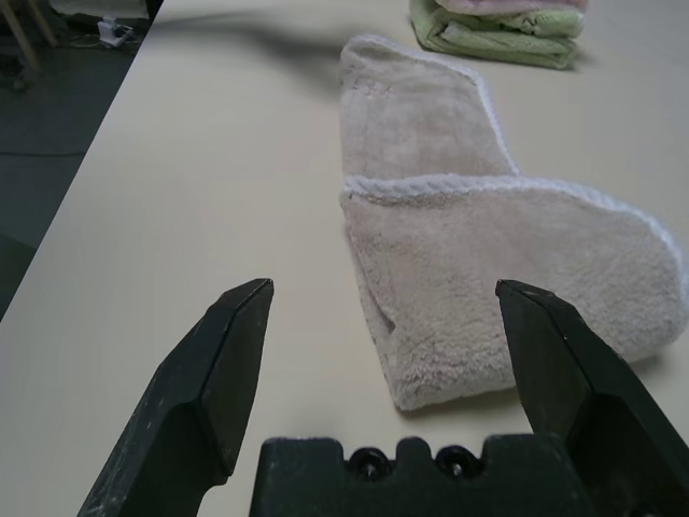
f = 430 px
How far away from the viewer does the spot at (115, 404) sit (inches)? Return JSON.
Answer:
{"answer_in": 6.4}
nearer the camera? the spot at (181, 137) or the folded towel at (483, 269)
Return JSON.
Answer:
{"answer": "folded towel at (483, 269)"}
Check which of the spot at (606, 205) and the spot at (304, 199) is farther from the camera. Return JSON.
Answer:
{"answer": "spot at (304, 199)"}
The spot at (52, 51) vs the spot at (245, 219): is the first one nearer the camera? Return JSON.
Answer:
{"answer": false}
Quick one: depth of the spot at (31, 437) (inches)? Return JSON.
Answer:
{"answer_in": 6.0}
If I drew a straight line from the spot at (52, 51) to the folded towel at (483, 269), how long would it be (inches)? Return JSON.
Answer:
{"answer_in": 87.3}
